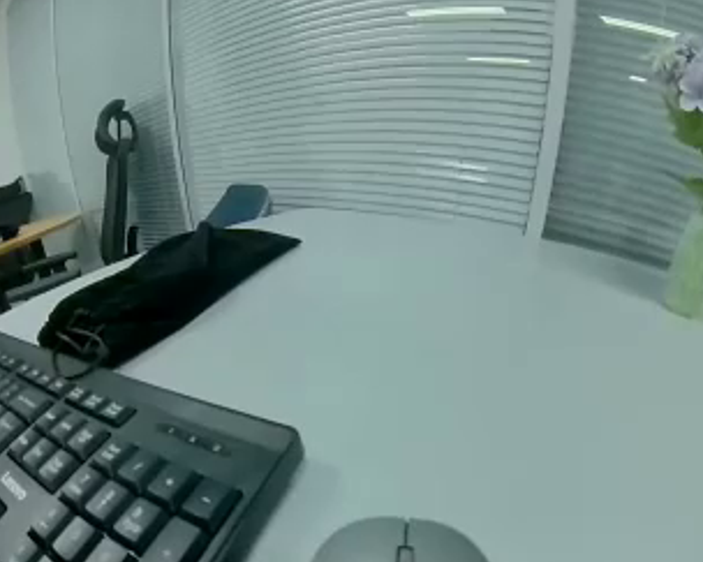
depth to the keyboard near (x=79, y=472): 0.111m
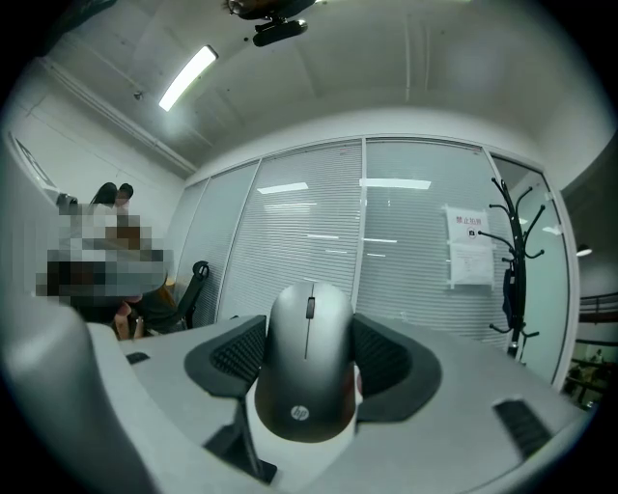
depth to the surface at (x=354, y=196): 0.907m
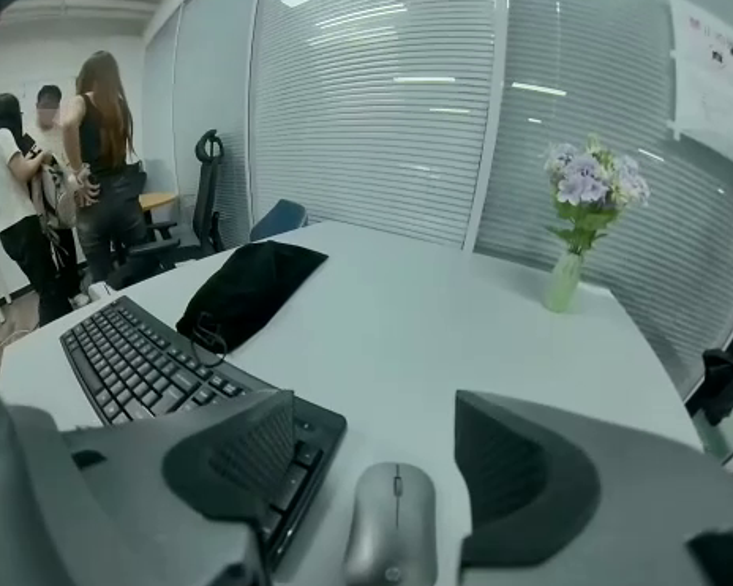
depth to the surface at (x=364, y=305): 0.398m
